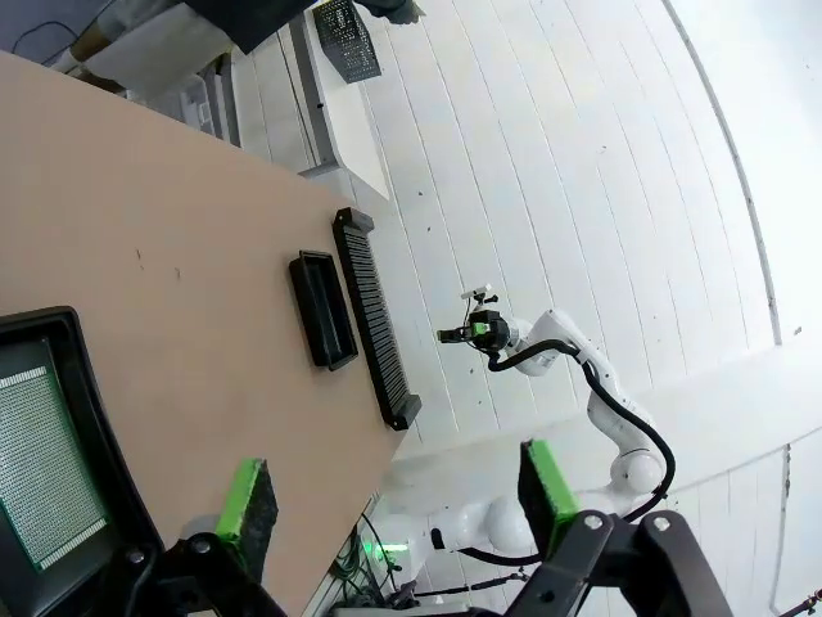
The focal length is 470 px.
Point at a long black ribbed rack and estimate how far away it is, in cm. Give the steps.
Position in the image: (401, 405)
Edges: (348, 209), (406, 428)
Span in the image = √((406 - 348)² + (428 - 209)²) = 227 px
Real span ≈ 47.7 cm
Distance from the camera = focal length · real span / span in the image = 470 · 47.7 / 227 = 98.8 cm
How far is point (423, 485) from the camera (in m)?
2.17
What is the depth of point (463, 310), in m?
2.12
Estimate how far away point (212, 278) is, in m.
0.48
